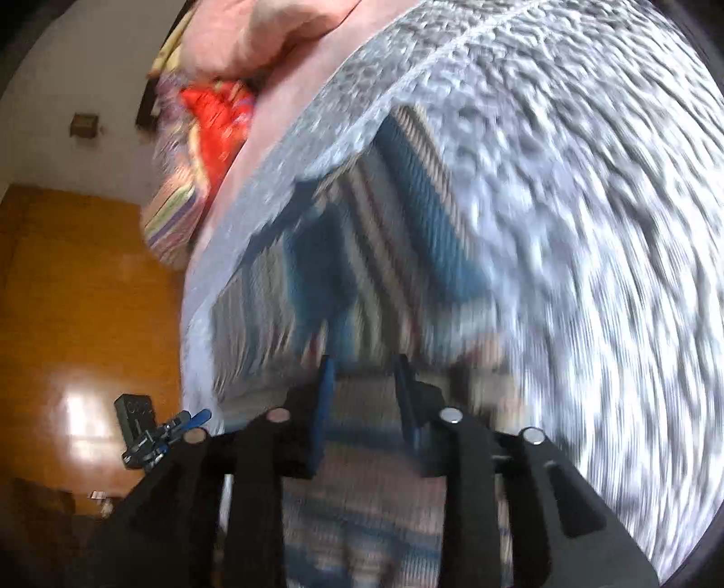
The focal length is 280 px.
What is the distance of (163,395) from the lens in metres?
1.487

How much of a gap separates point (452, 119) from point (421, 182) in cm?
5.4

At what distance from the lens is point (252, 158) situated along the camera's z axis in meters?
0.470

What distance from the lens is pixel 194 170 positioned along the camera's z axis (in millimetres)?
567

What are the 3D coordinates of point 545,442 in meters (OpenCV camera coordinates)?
(0.053, 0.043, 0.060)

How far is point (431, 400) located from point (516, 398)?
0.190 feet

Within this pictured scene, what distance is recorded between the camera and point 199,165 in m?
0.582

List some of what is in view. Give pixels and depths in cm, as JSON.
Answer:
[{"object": "red patterned cloth", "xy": [213, 122], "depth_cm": 56.6}]

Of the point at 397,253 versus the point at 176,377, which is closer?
the point at 397,253

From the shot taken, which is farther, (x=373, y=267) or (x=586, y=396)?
(x=373, y=267)

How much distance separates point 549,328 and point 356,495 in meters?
0.177

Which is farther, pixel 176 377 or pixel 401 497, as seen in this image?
pixel 176 377

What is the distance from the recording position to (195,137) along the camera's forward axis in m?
0.562

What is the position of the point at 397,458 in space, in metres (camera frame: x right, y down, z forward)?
(0.022, 0.104, 0.156)

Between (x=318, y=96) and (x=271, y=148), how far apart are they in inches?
5.27

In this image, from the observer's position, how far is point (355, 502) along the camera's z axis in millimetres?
171

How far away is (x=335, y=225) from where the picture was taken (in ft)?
0.724

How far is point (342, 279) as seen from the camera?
20.6cm
